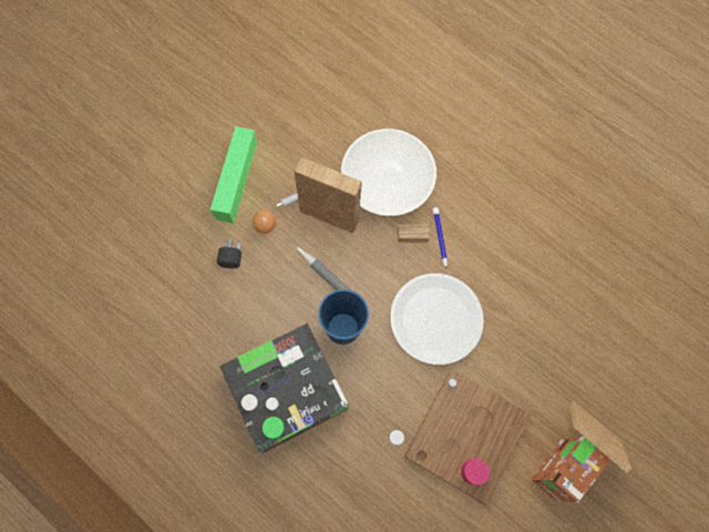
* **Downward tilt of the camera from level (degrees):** 72 deg
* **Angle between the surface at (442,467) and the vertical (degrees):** 90 deg
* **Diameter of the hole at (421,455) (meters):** 0.015 meters
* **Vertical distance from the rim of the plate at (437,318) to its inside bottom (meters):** 0.009 meters
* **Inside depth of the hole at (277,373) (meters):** 0.011 meters
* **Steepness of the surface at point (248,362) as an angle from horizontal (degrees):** 0 deg
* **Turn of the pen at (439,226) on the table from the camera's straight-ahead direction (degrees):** 12 deg
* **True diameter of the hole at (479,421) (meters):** 0.044 meters
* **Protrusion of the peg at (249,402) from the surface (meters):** 0.012 meters
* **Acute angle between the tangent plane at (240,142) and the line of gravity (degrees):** 90 deg
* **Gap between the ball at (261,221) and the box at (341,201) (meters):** 0.044 meters
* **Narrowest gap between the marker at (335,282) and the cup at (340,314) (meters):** 0.015 meters
